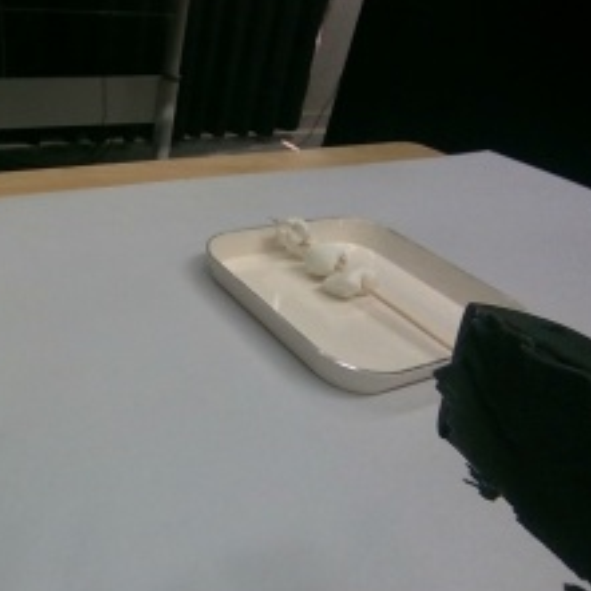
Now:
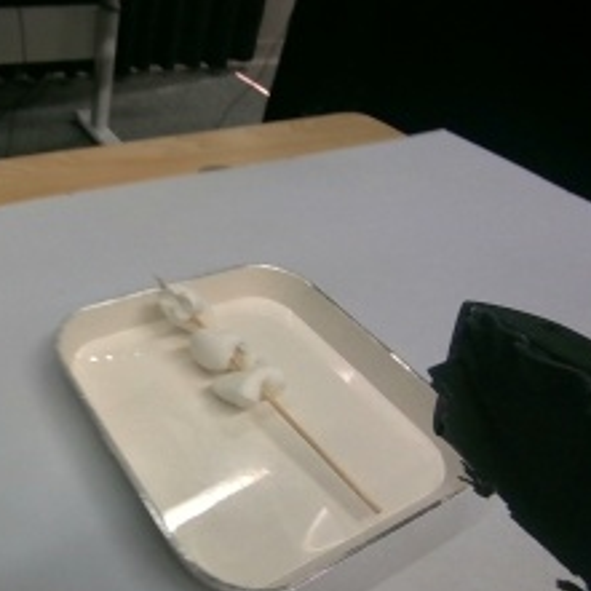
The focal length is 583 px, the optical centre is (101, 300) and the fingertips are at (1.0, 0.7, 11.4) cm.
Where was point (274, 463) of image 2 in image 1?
[377, 331]
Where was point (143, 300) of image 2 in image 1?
[262, 234]
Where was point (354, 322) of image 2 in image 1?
[427, 247]
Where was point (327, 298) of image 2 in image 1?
[404, 234]
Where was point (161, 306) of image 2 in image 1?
[279, 235]
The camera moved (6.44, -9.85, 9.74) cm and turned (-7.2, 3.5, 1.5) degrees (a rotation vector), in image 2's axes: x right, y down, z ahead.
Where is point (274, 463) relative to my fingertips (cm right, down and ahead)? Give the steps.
In image 1: (377, 331)
Lens distortion: small
Corrected for the turn = (377, 331) rotated by (7.2, -3.5, -1.5) degrees = (335, 251)
Disparity in y = 251 - 463 = -212 px
Pixels from centre = 251 - 300 = -49 px
Depth = (focal length × move down - pixels from centre × move ahead) / disparity = (583 × (-9.85) - (-49) × 9.74) / (-212) = (-5742.55 - (-477.26)) / (-212) = -5265.29 / (-212) = 24.8 cm
Right of the camera = (x - centre x) × depth / focal length = (274 - 101) × 24.8 / 583 = 7.4 cm
Down from the camera = (y - centre y) × depth / focal length = (463 - 300) × 24.8 / 583 = 6.9 cm
From the fingertips = (right, down, depth) - fingertips = (7.4, 6.9, 24.8) - (1.0, 0.7, 11.4) = (6.4, 6.2, 13.4) cm
Would closing now pinch that exact spot? no
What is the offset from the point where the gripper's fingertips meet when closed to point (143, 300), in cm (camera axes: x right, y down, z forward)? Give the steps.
In image 1: (262, 234)
Lens distortion: small
Corrected for the turn = (262, 234) rotated by (7.2, -3.5, -1.5) degrees = (225, 156)
Disparity in y = 156 - 300 = -144 px
Pixels from centre = 156 - 300 = -144 px
Depth = (focal length × move down - pixels from centre × move ahead) / disparity = (583 × (-9.85) - (-144) × 9.74) / (-144) = (-5742.55 - (-1402.56)) / (-144) = -4339.99 / (-144) = 30.1 cm
Right of the camera = (x - centre x) × depth / focal length = (143 - 101) × 30.1 / 583 = 2.2 cm
Down from the camera = (y - centre y) × depth / focal length = (300 - 300) × 30.1 / 583 = 0.0 cm
From the fingertips = (right, down, depth) - fingertips = (2.2, 0.0, 30.1) - (1.0, 0.7, 11.4) = (1.2, -0.7, 18.7) cm
Would closing now pinch that exact spot? no
